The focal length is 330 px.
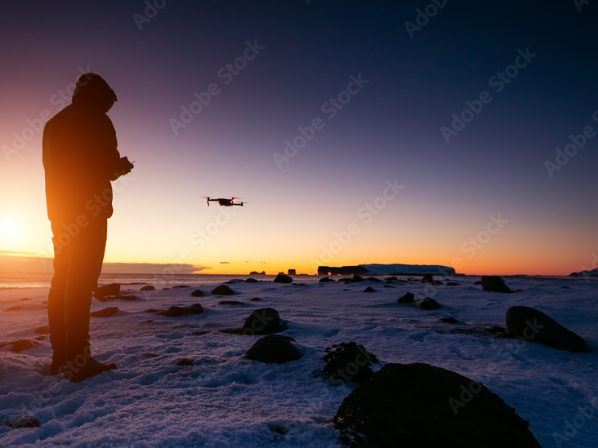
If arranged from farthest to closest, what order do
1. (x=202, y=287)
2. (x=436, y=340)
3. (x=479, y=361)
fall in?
(x=202, y=287), (x=436, y=340), (x=479, y=361)

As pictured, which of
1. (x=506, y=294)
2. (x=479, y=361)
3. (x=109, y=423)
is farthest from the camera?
(x=506, y=294)

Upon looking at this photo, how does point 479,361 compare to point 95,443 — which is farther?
point 479,361

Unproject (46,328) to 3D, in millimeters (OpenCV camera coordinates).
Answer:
(-4746, 1971, 5642)

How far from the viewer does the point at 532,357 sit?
528 cm

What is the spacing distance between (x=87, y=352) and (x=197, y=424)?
1860mm

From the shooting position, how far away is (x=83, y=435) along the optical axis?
6.58ft

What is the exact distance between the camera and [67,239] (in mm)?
3195

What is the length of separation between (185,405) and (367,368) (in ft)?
6.68

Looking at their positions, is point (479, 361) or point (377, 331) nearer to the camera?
point (479, 361)

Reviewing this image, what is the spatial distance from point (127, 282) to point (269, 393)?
32153 mm

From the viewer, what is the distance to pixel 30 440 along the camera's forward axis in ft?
6.49

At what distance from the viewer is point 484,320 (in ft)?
27.4

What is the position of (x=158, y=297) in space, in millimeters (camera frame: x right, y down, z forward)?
(-5985, 3111, 13180)

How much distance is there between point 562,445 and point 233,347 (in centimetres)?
368

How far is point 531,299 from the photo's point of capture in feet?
33.9

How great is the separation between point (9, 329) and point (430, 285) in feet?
58.9

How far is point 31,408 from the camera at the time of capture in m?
2.49

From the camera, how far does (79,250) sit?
10.5 ft

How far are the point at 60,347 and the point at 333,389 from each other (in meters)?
2.96

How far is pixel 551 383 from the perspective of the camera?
12.9ft

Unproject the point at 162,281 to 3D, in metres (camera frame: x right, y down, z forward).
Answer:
(-16.44, 6.95, 37.34)

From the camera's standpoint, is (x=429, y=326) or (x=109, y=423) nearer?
(x=109, y=423)
